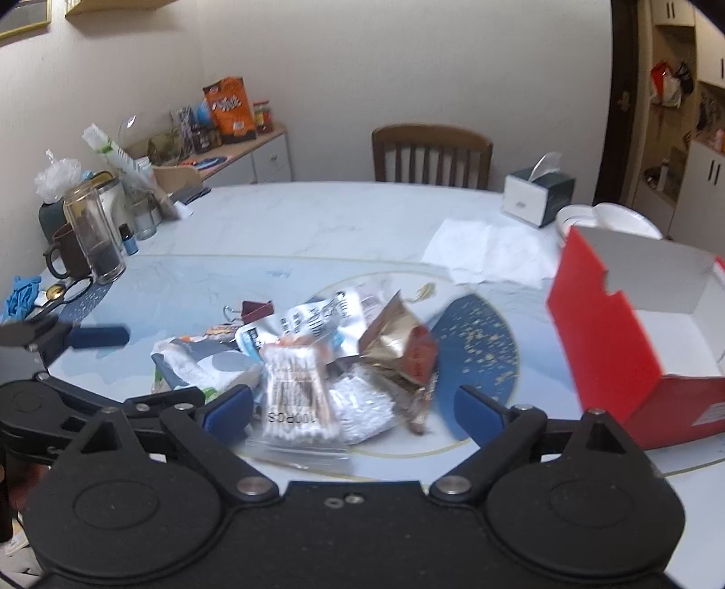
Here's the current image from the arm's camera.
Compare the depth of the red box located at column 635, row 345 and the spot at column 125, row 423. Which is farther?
the red box located at column 635, row 345

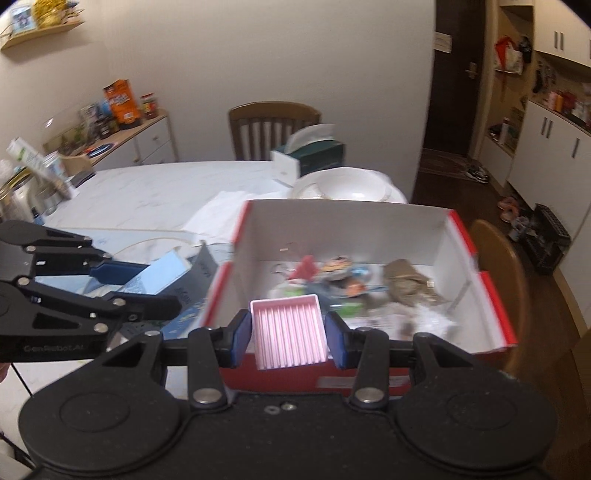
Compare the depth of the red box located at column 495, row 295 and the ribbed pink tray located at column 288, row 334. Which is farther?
the red box

